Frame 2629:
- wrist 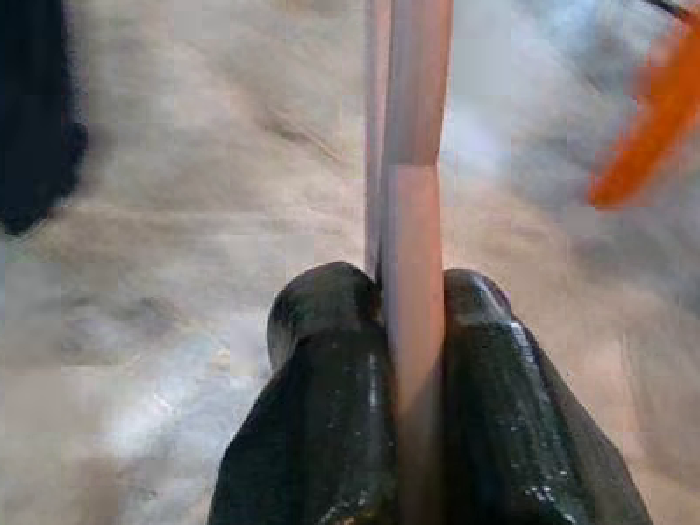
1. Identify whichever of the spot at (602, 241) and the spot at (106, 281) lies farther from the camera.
The spot at (602, 241) is farther.
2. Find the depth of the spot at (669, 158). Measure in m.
Around 0.932 meters.
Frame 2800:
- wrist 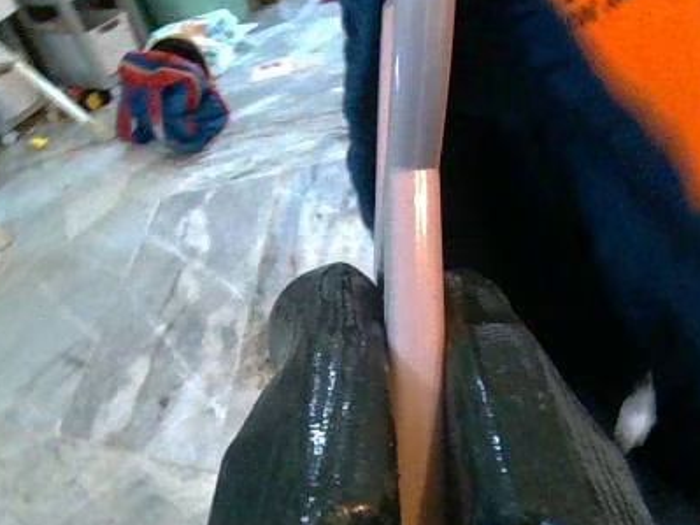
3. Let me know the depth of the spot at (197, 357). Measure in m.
1.252 meters or so.
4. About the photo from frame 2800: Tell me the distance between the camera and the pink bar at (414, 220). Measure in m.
0.085 meters, roughly.
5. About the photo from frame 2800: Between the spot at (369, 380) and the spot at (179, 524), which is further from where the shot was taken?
The more distant is the spot at (179, 524).
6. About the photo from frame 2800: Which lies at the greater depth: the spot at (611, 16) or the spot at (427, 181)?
Looks like the spot at (611, 16).
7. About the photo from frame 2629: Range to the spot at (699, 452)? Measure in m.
0.859 meters, roughly.
